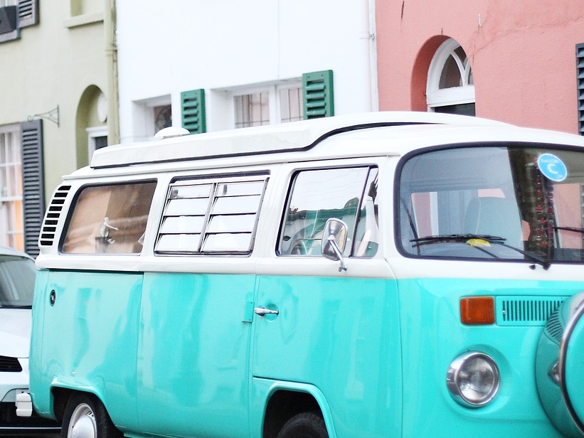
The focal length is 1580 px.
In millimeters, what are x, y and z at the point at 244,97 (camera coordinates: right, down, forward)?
(-520, -1331, 17226)

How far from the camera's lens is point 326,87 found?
1538 cm

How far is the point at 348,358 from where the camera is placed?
25.3 ft

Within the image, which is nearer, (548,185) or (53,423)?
(548,185)

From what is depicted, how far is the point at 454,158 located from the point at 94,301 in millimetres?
3131

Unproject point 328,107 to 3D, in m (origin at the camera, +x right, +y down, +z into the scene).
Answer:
(0.35, -1.09, 15.37)

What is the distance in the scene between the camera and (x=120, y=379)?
9.63m

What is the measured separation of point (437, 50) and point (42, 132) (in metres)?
7.72

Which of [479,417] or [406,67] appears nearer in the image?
[479,417]

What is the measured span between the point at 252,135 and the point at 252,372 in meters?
1.39

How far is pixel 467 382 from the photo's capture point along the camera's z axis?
729 centimetres

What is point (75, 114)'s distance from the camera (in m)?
19.8

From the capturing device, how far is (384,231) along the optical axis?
25.0 feet

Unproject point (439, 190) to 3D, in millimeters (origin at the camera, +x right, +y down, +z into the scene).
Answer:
(713, -137, 7705)

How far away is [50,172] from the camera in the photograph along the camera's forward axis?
20686 millimetres

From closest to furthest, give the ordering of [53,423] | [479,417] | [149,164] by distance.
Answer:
1. [479,417]
2. [149,164]
3. [53,423]

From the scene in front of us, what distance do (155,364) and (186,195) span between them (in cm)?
102

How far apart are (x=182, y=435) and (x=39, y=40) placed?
1246 centimetres

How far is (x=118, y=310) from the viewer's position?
9720mm

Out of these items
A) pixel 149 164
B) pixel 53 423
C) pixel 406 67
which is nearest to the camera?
pixel 149 164

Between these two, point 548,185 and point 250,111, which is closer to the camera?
point 548,185

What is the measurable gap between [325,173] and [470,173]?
0.86 metres

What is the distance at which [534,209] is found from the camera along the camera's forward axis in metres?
7.75
